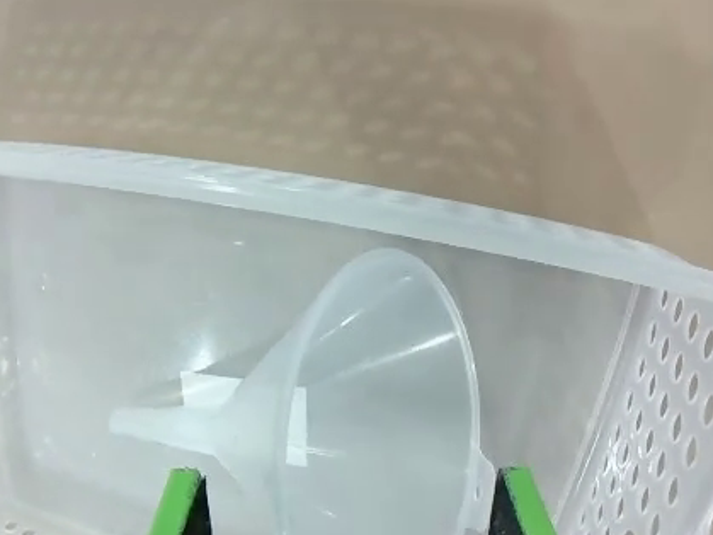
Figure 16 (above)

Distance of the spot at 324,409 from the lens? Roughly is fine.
218 mm.

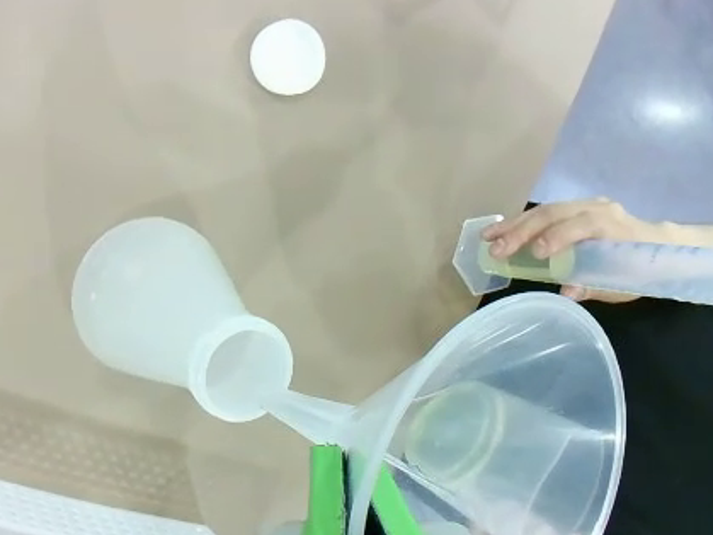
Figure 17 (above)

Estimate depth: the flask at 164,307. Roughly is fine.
295 mm.

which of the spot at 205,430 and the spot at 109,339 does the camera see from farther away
The spot at 205,430.

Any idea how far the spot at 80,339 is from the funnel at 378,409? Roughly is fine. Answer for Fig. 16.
125 mm.

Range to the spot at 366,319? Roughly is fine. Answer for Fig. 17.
507 mm.

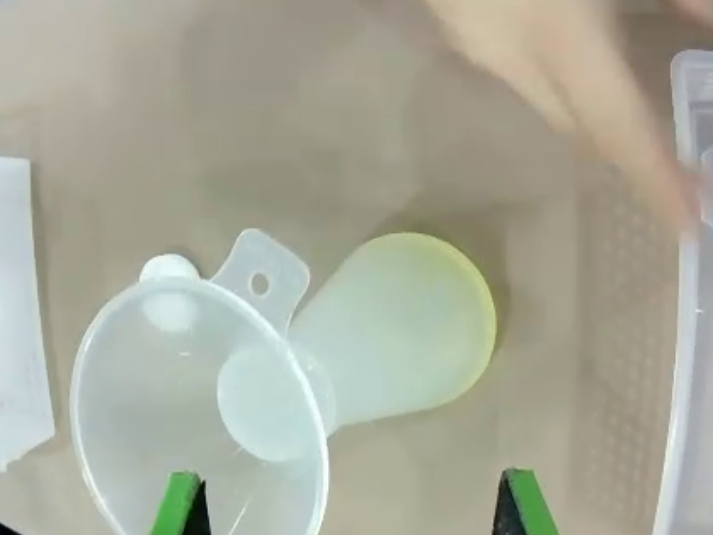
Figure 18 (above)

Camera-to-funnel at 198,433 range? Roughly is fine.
222 mm.

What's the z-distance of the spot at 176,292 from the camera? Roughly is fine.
178 mm.

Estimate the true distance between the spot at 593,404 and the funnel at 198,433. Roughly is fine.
226 mm.

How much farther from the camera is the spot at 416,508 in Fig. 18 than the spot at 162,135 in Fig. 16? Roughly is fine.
182 mm.

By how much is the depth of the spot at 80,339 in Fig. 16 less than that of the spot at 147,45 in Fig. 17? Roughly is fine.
135 mm.

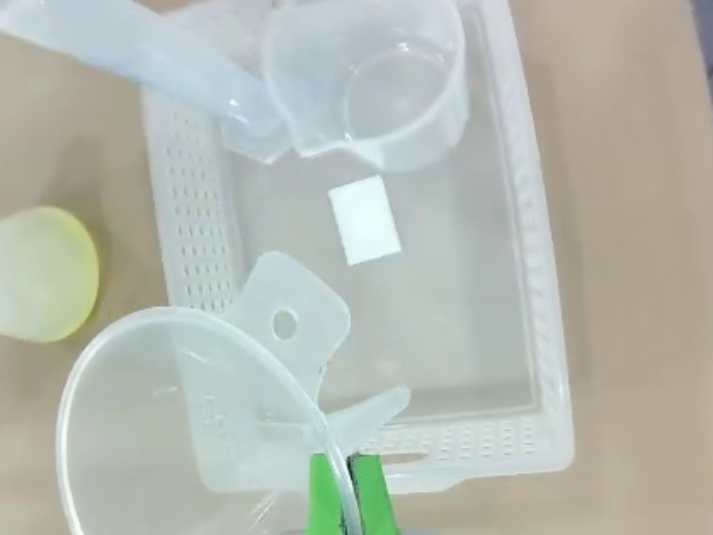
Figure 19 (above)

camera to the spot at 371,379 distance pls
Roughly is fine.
393 mm.

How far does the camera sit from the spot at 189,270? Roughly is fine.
360 mm.

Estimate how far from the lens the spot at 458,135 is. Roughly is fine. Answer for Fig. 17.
529 mm.

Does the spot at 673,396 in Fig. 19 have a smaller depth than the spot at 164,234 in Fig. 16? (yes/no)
No.

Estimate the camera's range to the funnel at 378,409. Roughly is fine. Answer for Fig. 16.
214 mm.

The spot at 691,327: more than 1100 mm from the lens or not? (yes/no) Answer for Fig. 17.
No.

